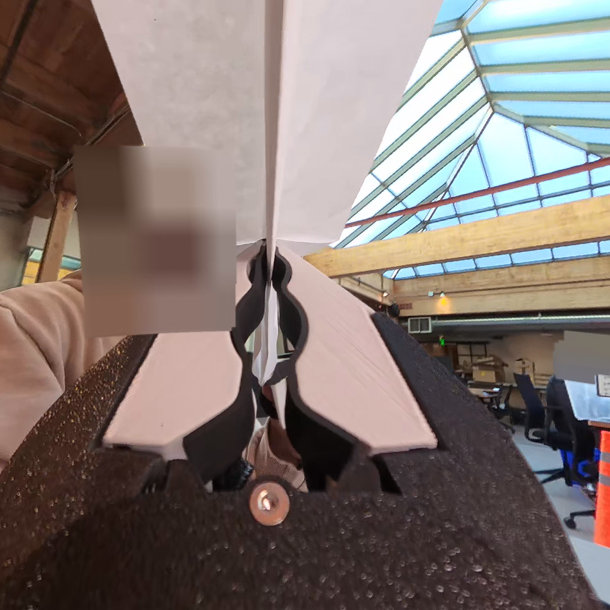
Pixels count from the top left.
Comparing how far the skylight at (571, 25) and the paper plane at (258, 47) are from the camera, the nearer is the paper plane.
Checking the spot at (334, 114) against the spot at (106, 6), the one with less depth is the spot at (106, 6).
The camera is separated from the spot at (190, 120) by 10.1 centimetres.
